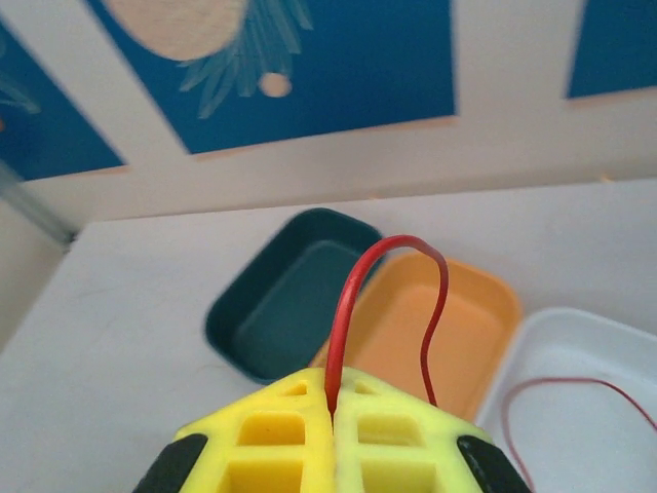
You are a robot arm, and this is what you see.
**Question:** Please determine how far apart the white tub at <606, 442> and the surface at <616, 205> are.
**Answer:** About 30.3 cm

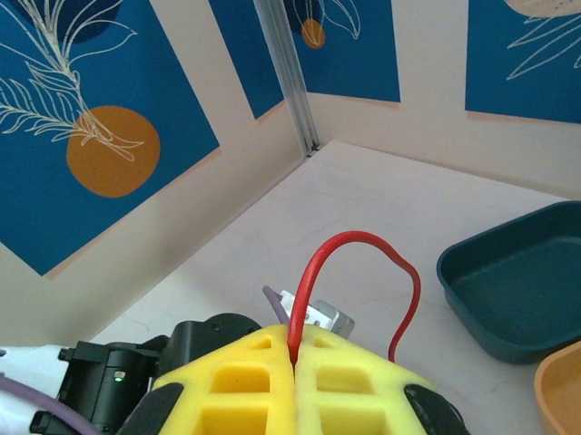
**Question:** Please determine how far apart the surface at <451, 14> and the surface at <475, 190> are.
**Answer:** About 29.4 cm

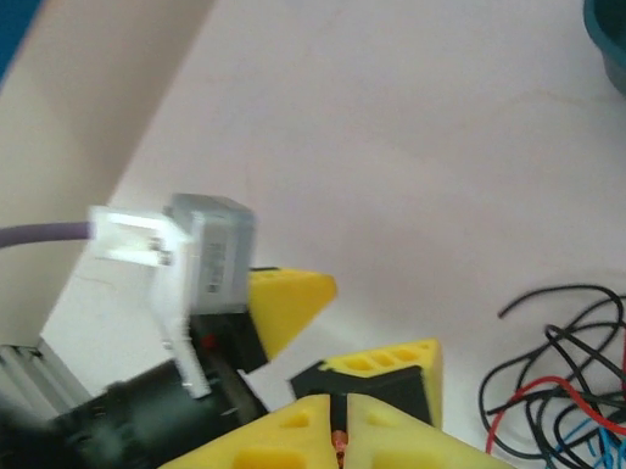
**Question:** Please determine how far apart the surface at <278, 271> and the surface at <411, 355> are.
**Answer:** About 11.9 cm

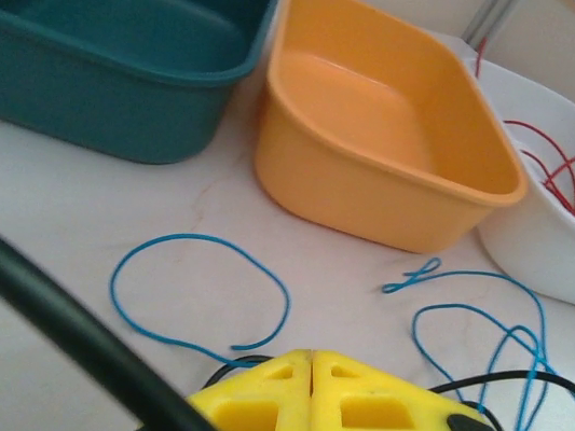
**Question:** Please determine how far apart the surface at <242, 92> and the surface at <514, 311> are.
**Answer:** About 24.1 cm

